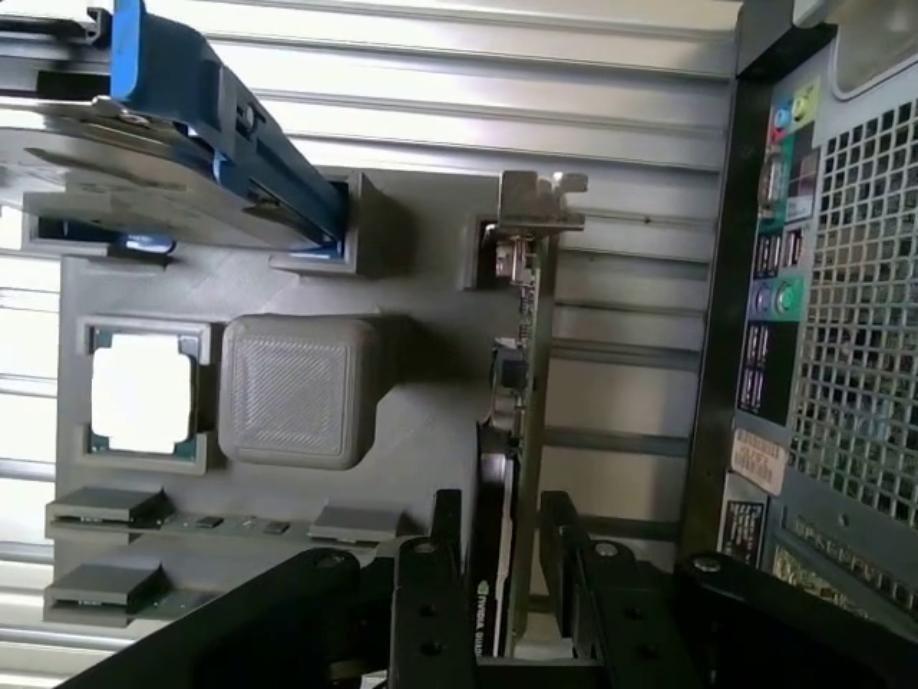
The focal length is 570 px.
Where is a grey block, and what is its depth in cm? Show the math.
Pixel: (294, 386)
Opposite edges: (220, 391), (378, 394)
Size in the image = √((378 − 220)² + (394 − 391)²) = 158 px
Physical size ≈ 3.0 cm
Depth = focal length × physical size / size in the image = 570 × 3.0 / 158 = 10.8 cm
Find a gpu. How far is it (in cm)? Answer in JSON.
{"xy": [515, 386], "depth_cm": 17.7}
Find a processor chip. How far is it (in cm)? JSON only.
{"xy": [142, 396], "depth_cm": 23.5}
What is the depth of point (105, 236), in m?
0.226
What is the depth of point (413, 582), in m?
0.094
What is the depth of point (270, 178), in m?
0.135
